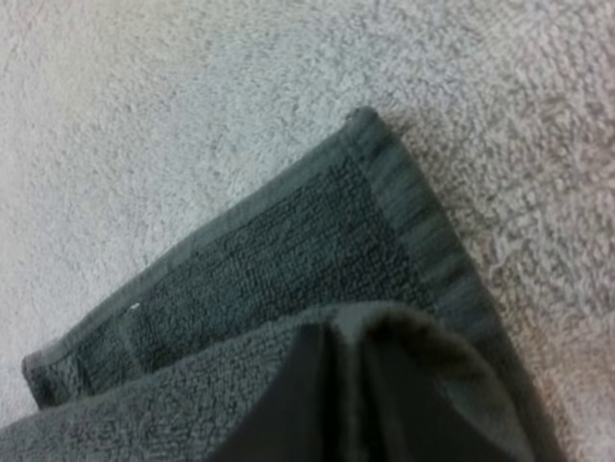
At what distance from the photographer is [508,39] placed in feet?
0.42

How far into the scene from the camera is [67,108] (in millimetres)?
252

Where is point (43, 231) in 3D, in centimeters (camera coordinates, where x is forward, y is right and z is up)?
(29.0, -13.3, 0.4)

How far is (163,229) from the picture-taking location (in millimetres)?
225

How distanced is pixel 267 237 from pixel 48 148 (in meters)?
0.17

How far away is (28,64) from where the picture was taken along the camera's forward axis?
266mm

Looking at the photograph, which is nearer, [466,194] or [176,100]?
[466,194]

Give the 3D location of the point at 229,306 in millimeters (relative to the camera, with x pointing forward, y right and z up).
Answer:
(163, -24, -18)

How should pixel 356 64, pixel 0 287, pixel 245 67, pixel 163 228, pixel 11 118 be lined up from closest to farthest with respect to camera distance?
1. pixel 356 64
2. pixel 245 67
3. pixel 163 228
4. pixel 11 118
5. pixel 0 287

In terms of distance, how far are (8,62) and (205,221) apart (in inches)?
5.87

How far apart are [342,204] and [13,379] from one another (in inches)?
11.92

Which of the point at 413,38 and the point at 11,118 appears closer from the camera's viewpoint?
the point at 413,38

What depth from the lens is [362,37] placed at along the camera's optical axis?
151 mm

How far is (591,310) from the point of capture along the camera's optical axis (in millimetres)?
128

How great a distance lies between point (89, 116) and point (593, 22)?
194 millimetres

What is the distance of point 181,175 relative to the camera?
21.1 cm

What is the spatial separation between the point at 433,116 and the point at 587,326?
0.194 ft

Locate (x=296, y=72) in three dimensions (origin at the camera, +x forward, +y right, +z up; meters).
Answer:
(0.167, -0.005, 0.048)

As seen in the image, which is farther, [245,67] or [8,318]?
[8,318]

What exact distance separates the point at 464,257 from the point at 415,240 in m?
0.02

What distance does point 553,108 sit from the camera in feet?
0.41

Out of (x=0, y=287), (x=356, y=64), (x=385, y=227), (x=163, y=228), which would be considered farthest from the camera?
(x=0, y=287)

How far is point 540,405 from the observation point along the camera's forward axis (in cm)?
12.7
